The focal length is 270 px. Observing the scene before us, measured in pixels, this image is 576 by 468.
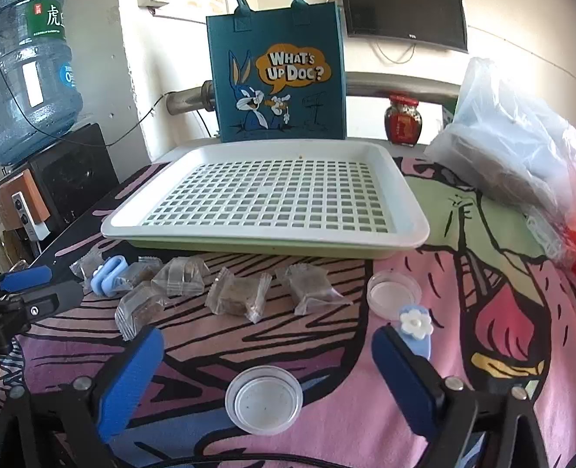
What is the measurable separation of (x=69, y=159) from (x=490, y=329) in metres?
0.658

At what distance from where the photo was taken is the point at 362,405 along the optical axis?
12.1 cm

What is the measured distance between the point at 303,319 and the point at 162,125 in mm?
600

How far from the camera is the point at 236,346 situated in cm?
16.0

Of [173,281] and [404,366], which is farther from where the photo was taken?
[173,281]

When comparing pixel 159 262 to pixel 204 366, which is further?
pixel 159 262

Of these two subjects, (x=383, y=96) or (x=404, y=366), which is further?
(x=383, y=96)

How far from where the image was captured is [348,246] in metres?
0.188

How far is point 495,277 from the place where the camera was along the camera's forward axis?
185mm

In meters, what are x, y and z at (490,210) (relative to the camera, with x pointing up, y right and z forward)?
(0.036, 0.266, 0.275)

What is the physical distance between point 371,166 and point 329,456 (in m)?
0.347

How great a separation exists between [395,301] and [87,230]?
1.253 feet

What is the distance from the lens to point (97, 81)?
1.390 feet

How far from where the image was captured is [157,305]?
0.173m

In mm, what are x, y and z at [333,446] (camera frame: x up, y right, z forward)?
(-108, 26, 103)

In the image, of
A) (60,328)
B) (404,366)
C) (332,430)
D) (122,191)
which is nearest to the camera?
(404,366)

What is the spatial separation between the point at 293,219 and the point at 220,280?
3.93 inches

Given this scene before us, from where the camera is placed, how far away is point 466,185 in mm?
333

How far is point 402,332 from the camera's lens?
0.449 ft

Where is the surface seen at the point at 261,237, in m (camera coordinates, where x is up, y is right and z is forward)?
(-0.003, -0.020, 0.195)

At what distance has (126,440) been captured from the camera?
9.8 centimetres

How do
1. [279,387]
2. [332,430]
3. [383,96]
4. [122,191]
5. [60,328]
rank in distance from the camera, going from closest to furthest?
[332,430] → [279,387] → [60,328] → [122,191] → [383,96]

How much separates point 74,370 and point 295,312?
0.579 ft
